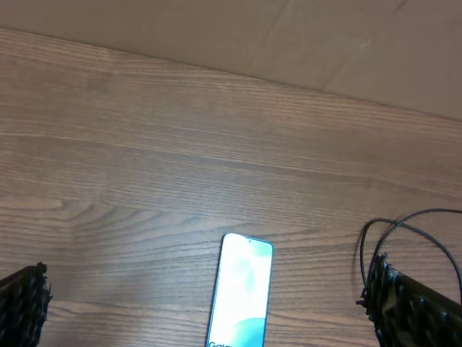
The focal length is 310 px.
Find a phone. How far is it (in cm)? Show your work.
Pixel: (238, 324)
Opposite edges: (214, 289), (268, 297)
Size in the image = sqrt((268 - 214)^2 + (297 - 289)^2) = 55 px
Real size: about 7.5 cm
Distance = focal length * real size / size in the image = 310 * 7.5 / 55 = 42.3 cm
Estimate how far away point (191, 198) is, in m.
0.454
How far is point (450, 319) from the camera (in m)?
0.066
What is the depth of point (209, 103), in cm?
51.1
